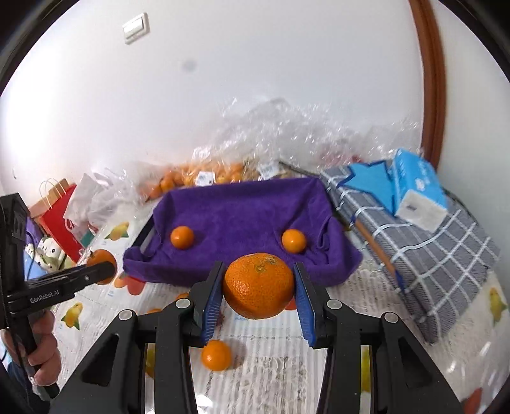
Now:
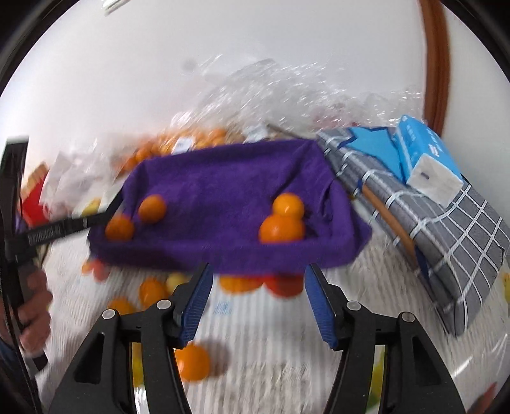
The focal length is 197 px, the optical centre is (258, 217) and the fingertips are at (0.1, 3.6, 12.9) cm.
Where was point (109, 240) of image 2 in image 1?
[143, 260]
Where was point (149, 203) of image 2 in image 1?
[179, 231]
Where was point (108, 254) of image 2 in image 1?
[142, 272]
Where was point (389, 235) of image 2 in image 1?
[376, 260]
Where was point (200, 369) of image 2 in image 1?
[223, 361]
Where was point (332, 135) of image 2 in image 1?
[332, 175]
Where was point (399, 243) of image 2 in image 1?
[383, 267]
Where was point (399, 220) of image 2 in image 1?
[383, 249]
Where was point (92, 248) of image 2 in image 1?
[126, 266]
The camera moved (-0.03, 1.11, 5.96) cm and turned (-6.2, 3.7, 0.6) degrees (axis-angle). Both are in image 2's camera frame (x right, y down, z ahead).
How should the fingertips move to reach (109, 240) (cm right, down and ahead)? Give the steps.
In image 1: (143, 260)
Lens distortion: too large to triangulate
Depth ≈ 20.6 cm
Right of the camera ≈ -20.0 cm
Down from the camera ≈ 3.1 cm
Offset = (right, down, depth) - fingertips = (-20.0, 3.1, 20.6) - (0.1, 3.6, 12.9) = (-20.1, -0.5, 7.7) cm
Between the fingers? no
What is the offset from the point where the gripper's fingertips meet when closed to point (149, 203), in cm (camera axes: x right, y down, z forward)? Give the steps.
In image 1: (179, 231)
Lens distortion: too large to triangulate
Depth ≈ 23.5 cm
Right of the camera ≈ -14.7 cm
Down from the camera ≈ -1.8 cm
Offset = (right, down, depth) - fingertips = (-14.7, -1.8, 23.5) - (0.1, 3.6, 12.9) = (-14.8, -5.4, 10.6) cm
Between the fingers? no
